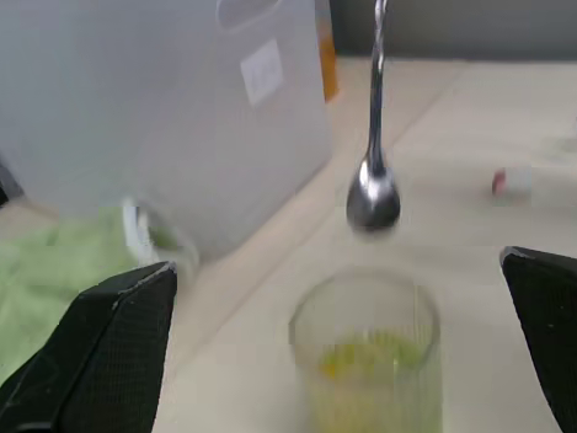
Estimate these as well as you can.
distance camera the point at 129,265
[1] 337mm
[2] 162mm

1

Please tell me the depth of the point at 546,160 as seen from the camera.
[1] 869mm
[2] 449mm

2

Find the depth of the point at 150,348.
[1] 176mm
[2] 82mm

2

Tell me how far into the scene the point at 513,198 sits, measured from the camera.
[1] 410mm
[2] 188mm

1

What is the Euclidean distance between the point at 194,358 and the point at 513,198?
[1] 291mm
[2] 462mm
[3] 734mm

1

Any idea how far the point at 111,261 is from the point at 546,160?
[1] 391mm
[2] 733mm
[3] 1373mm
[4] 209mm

1

